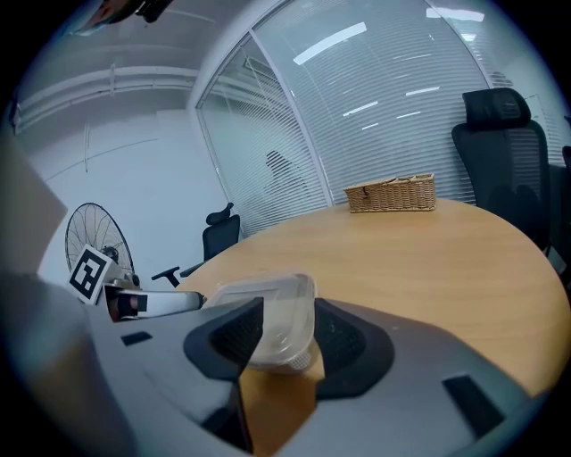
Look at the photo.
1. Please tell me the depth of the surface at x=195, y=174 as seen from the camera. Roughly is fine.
The camera is 134 cm from the surface at x=195, y=174.
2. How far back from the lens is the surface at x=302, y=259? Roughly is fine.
31 cm or so.
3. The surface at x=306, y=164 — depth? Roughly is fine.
Its depth is about 82 cm.
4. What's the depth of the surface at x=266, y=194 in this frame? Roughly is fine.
Its depth is about 113 cm.
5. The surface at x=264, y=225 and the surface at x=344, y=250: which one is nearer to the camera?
It looks like the surface at x=344, y=250 is nearer.
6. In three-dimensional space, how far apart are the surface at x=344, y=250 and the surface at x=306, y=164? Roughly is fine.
They're about 71 cm apart.
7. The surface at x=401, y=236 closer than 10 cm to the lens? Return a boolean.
false
